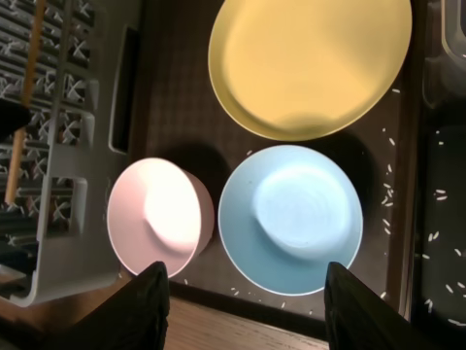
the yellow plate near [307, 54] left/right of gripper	right
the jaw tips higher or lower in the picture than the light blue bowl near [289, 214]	lower
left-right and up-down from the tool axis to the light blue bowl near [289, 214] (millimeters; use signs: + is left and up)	-43, -86
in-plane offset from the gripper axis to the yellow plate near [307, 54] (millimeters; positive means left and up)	-59, 50
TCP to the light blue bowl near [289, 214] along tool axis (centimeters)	18.1
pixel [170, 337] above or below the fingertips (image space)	below
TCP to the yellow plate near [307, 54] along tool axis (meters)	0.246
